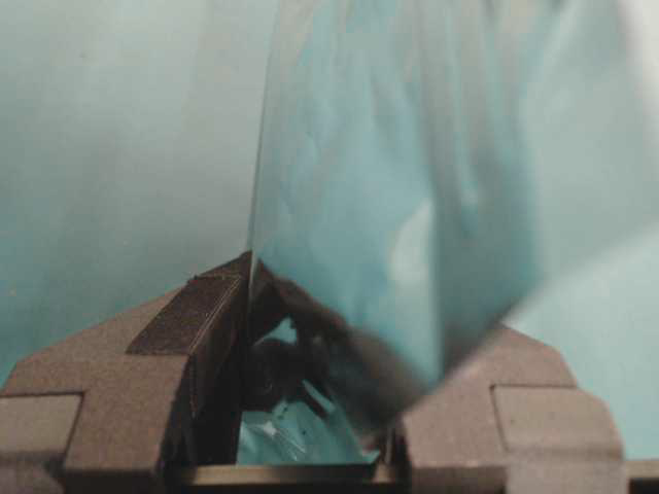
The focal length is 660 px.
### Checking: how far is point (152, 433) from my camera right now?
73 mm

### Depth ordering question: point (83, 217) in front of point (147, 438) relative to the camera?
no

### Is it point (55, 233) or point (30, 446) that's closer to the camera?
point (30, 446)

